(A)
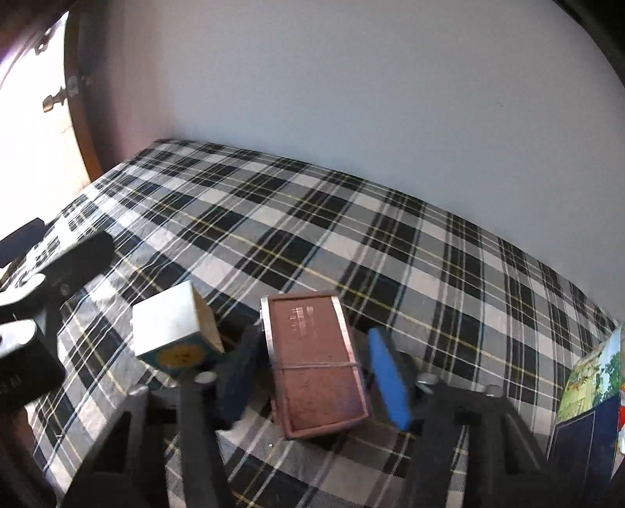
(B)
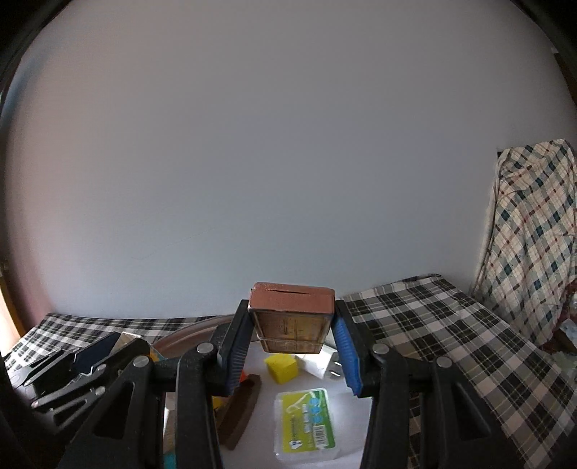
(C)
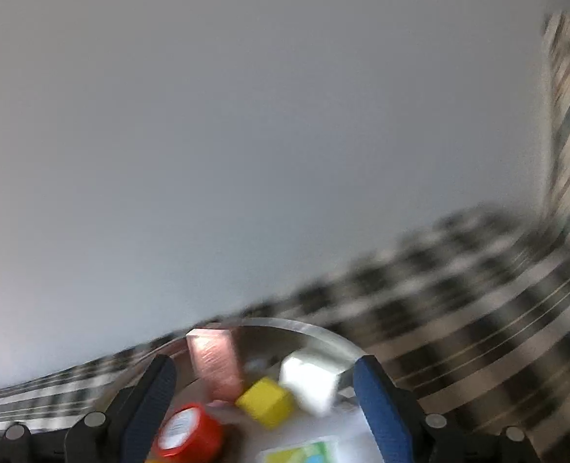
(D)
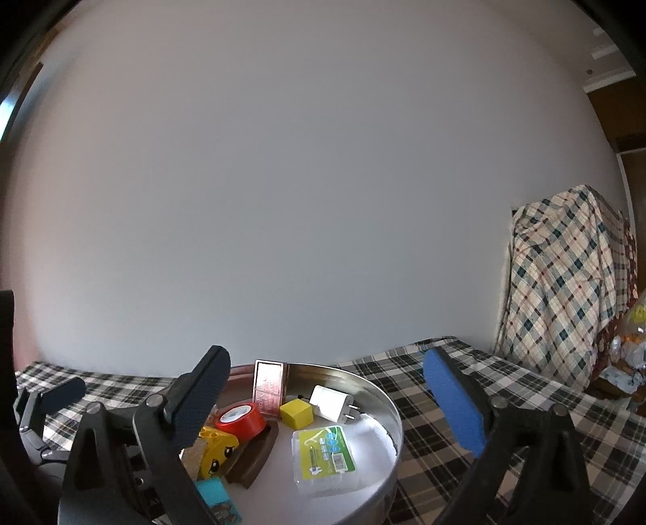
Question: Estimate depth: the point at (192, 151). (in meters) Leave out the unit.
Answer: 0.375

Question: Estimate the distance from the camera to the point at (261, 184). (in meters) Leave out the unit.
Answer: 0.405

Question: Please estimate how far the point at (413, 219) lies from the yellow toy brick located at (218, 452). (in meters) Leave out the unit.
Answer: 0.482

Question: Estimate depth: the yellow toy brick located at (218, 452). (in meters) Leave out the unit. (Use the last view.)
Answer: 0.170

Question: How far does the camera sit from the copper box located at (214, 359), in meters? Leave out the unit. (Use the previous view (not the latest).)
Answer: 0.224

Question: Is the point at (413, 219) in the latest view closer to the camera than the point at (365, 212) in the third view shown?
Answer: no

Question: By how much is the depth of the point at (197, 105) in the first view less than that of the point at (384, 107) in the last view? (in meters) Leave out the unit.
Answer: 0.148

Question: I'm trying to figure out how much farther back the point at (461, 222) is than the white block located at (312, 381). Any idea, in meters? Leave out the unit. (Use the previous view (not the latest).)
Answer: 0.165

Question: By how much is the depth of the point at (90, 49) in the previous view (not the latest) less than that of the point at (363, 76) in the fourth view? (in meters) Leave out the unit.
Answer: 0.178

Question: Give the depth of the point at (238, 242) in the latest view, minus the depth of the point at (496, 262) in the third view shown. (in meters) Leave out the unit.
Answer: 0.126

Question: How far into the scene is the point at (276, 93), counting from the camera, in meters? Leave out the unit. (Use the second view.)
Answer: 0.298

